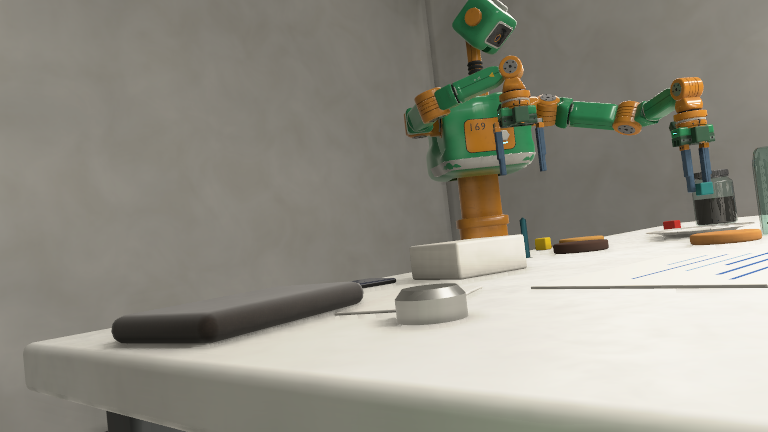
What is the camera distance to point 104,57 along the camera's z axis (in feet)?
10.489

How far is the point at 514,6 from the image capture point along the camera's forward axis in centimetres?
480.5

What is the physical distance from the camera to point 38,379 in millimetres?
586

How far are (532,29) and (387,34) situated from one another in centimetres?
116.3

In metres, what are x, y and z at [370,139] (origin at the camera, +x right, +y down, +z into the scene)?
(-0.105, -0.595, 4.671)

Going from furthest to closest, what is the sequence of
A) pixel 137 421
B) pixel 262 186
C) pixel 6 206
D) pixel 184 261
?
pixel 262 186
pixel 184 261
pixel 6 206
pixel 137 421

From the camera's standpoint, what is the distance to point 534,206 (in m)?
4.772

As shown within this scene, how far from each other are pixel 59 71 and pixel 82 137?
1.120ft

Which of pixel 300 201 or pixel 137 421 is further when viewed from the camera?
pixel 300 201

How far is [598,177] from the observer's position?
4.415m

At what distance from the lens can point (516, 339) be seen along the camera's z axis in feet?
1.147

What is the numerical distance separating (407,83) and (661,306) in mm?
4826

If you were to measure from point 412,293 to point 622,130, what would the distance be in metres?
1.314

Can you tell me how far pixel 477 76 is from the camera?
54.03 inches

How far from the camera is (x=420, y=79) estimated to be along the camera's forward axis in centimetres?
522.7

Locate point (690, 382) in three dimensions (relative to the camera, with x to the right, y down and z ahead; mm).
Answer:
(116, 63, 228)

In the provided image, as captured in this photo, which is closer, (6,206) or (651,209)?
(6,206)

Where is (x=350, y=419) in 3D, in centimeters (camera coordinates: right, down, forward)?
(-1.6, 9.9, 29.2)

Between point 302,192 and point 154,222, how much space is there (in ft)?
3.565

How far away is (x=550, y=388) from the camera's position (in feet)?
0.790

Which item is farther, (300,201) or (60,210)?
(300,201)

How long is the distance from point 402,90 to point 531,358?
15.951ft

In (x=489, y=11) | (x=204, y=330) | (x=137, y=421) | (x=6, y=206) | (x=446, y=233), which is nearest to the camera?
(x=204, y=330)
